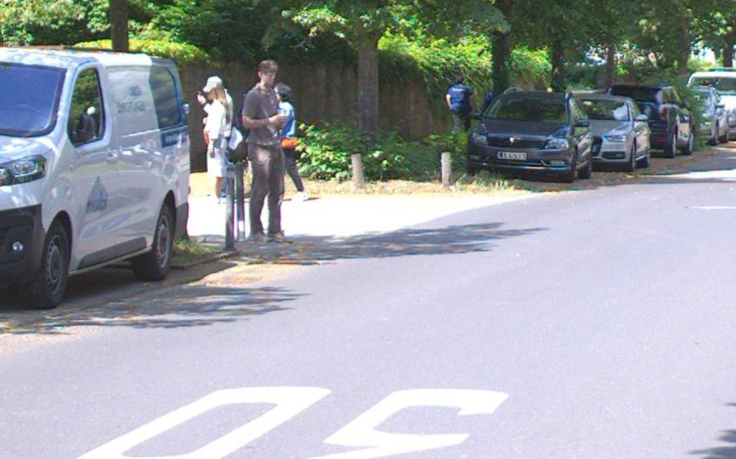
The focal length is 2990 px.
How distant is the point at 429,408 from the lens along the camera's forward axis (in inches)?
566

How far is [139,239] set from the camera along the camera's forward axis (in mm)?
23590

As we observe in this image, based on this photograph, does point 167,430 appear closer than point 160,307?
Yes

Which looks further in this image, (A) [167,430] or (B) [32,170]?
(B) [32,170]

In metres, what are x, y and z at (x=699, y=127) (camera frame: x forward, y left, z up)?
(64.74, -7.21, 2.20)

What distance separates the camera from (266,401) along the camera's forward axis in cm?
1458

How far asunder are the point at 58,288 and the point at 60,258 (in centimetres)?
35

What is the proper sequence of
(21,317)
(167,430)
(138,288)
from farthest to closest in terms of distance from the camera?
(138,288) > (21,317) > (167,430)

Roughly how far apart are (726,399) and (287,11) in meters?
38.8

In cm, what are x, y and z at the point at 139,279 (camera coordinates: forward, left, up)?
(2453, 185, -40)

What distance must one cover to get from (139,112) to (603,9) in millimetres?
30807

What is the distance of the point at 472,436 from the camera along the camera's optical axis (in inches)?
518

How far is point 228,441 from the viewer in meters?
13.0

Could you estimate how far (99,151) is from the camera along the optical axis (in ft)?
73.5

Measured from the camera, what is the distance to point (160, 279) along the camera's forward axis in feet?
80.6

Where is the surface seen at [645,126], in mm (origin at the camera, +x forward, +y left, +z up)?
(55653, -5184, 1914)

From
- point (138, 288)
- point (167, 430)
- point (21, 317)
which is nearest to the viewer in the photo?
point (167, 430)

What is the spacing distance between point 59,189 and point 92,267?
87 cm

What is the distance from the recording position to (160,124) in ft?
79.3

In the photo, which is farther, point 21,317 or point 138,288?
point 138,288

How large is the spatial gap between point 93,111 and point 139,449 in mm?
9963

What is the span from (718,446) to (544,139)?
35.4m

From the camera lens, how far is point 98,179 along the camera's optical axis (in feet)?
73.3
